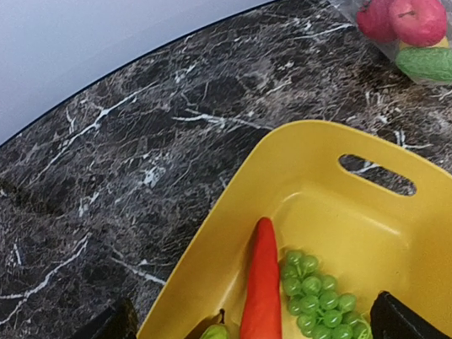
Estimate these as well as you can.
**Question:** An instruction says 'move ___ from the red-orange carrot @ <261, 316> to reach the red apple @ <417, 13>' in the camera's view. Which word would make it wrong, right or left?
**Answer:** Left

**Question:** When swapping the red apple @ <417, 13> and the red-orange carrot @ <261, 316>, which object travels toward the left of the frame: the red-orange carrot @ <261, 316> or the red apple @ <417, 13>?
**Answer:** The red apple

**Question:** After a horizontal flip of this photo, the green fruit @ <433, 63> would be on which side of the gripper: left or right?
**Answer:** Left

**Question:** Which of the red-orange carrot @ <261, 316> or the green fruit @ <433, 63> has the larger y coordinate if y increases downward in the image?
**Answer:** The red-orange carrot

